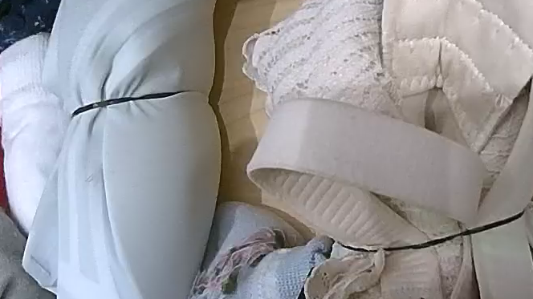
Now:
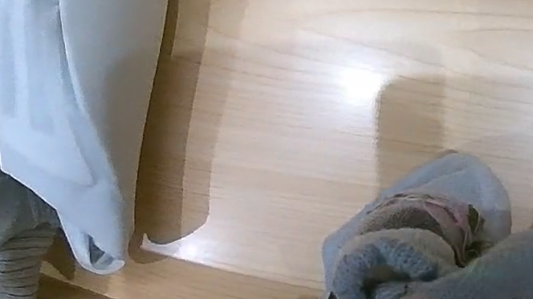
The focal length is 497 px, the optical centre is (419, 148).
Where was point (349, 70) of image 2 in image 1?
hidden
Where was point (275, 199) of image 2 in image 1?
out of view
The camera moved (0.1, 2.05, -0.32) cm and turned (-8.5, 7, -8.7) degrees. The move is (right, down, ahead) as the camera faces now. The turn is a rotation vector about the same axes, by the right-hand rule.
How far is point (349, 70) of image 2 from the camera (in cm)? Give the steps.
Match in image 1: hidden, so can't triangulate
Depth by eye ≈ 16.2 cm
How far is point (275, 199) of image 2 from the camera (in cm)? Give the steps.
Match in image 1: out of view, so can't triangulate
Depth by eye ≈ 16.7 cm
